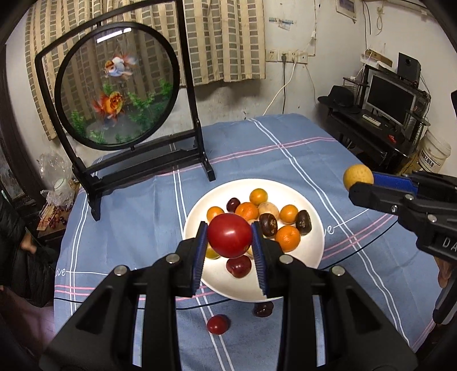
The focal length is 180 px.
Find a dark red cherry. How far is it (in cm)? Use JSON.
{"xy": [238, 266], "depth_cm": 24.3}
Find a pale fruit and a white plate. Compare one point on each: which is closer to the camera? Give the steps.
Pale fruit: pixel (268, 209), depth ≈ 31.7 cm
White plate: pixel (311, 257), depth ≈ 25.7 cm
Compare the depths: 25.7 < 31.7
Answer: white plate
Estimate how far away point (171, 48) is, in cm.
27.1
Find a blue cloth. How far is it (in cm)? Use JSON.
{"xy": [286, 154], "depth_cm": 46.9}
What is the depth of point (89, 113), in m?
0.277
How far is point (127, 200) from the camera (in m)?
0.401
